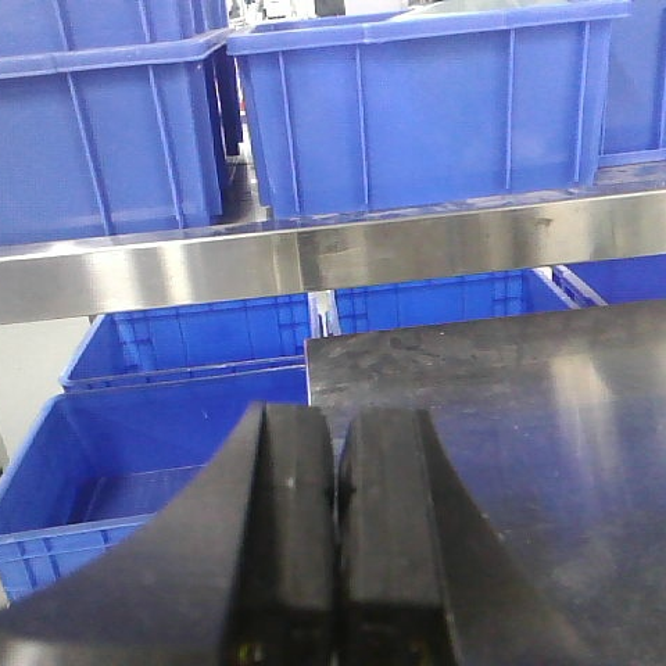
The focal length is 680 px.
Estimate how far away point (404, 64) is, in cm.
60.5
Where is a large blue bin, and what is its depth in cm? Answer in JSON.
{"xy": [89, 138], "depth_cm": 60.6}
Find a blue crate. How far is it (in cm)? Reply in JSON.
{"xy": [104, 458], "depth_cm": 117.8}
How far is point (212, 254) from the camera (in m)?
0.606
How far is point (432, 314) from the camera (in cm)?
138.5
